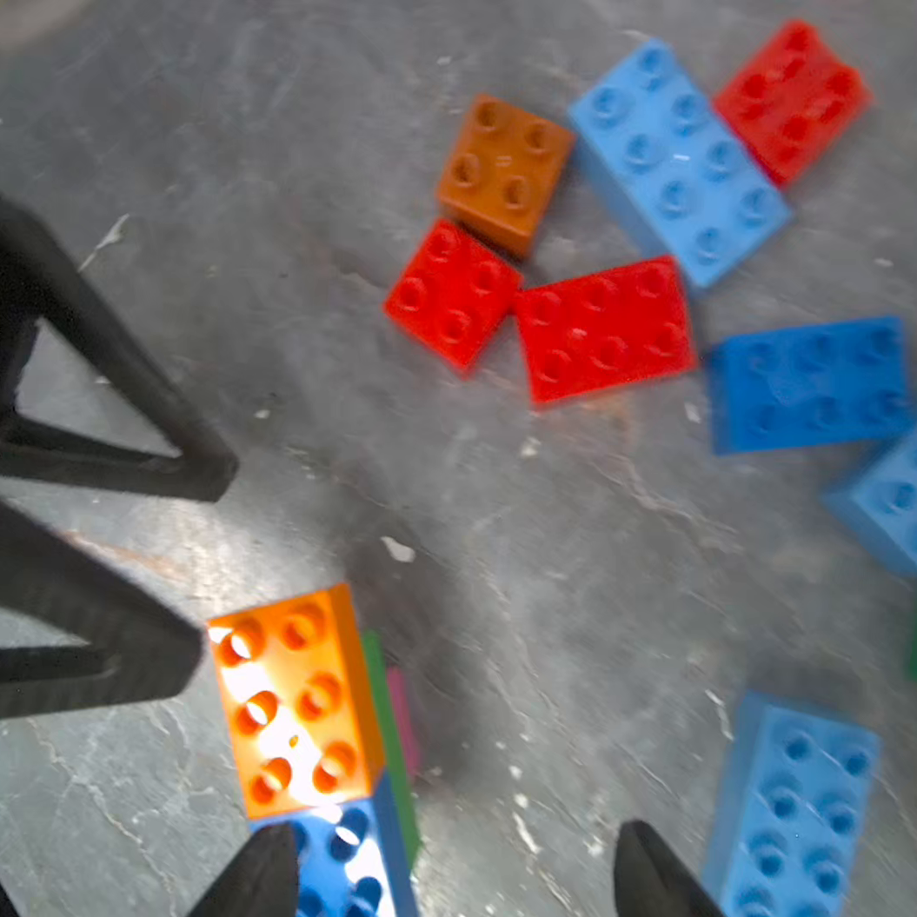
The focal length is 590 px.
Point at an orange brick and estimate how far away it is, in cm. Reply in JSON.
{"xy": [303, 726], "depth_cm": 14.2}
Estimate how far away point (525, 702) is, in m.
0.195
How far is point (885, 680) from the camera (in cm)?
18.5
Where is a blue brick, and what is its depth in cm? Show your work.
Position in the image: (674, 176)
Edge pixels: (600, 80), (741, 260)
Apparent size = sqrt((741 - 600)**2 + (260 - 80)**2) = 229 px
Physical size ~ 6.3 cm
Depth = focal length * physical size / apparent size = 590 * 6.3 / 229 = 16.2 cm
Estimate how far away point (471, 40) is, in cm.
19.4
